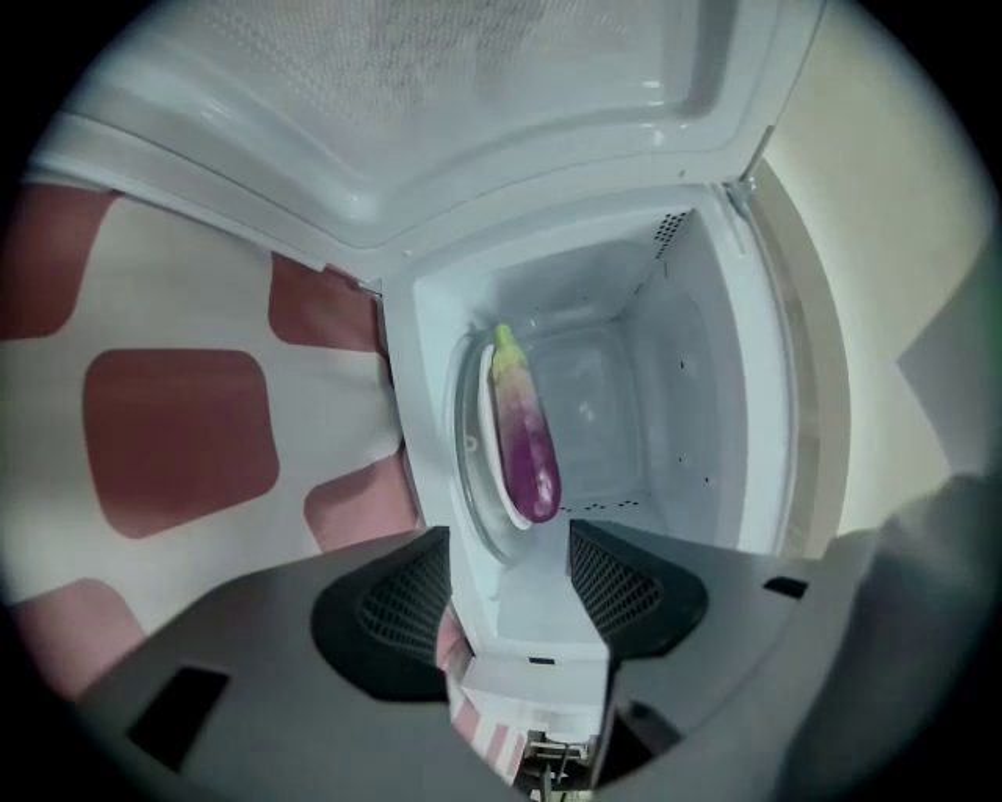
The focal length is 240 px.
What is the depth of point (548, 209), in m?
0.10
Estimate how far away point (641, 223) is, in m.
0.10
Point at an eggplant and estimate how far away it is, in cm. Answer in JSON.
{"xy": [529, 469], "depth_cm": 17.7}
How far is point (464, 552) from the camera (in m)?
0.15
